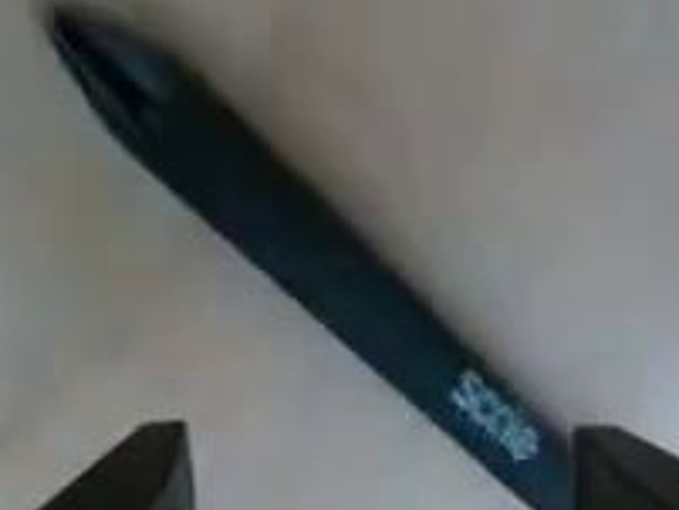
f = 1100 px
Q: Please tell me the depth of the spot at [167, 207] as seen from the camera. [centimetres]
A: 11
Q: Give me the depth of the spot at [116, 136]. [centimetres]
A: 10
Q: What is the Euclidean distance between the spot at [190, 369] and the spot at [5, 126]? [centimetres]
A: 4
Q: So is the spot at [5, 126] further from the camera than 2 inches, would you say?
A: yes
